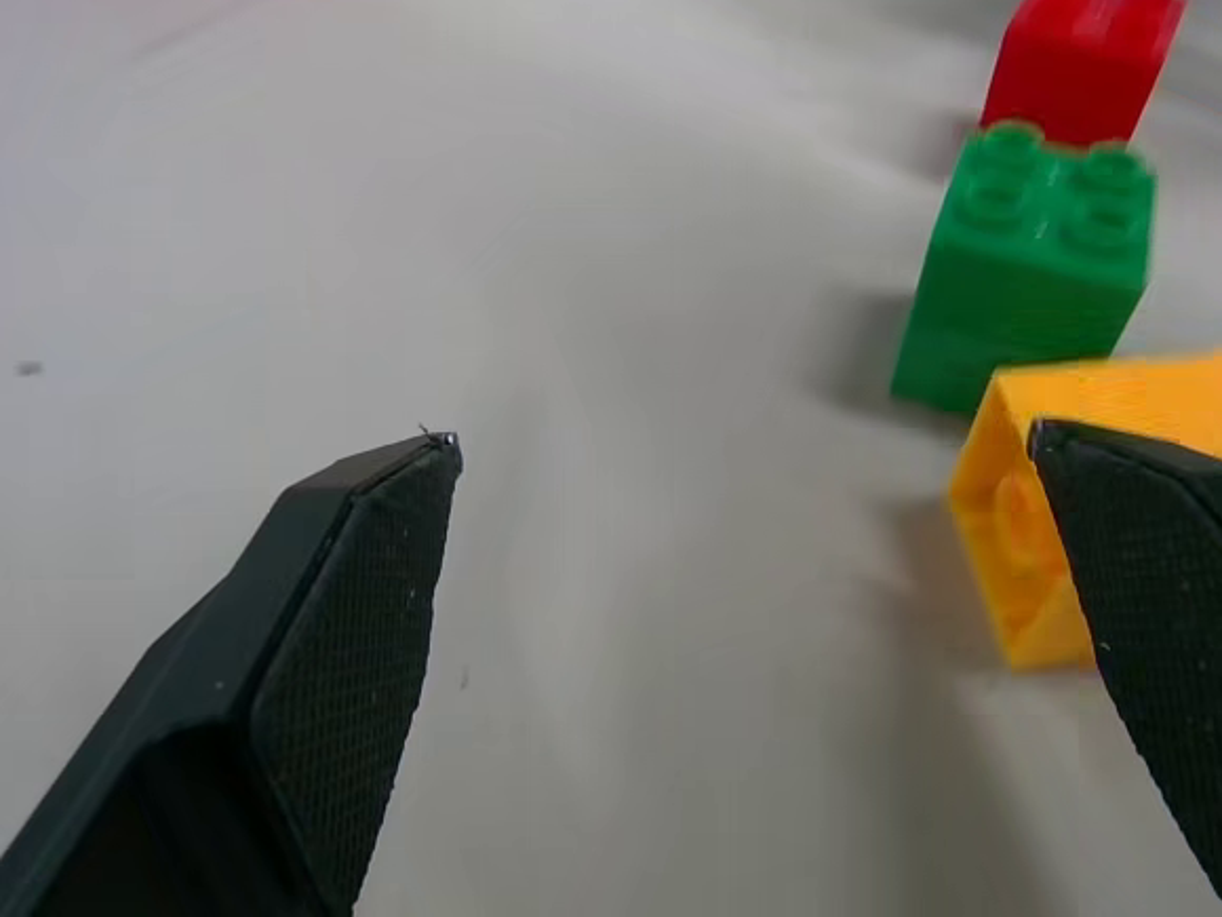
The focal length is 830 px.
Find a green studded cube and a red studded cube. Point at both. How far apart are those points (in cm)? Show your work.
Green studded cube: pixel (1027, 264), depth: about 12.5 cm
Red studded cube: pixel (1086, 49), depth: about 17.0 cm
Offset in the image plane: about 6.2 cm
Depth offset = 17.0 - 12.5 = 4.5 cm
Distance = sqrt(offset in the image plane^2 + depth offset^2) = sqrt(6.2^2 + 4.5^2) = 7.7 cm
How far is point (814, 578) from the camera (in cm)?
12.6
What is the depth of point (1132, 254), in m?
0.125
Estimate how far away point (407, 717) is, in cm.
8.4
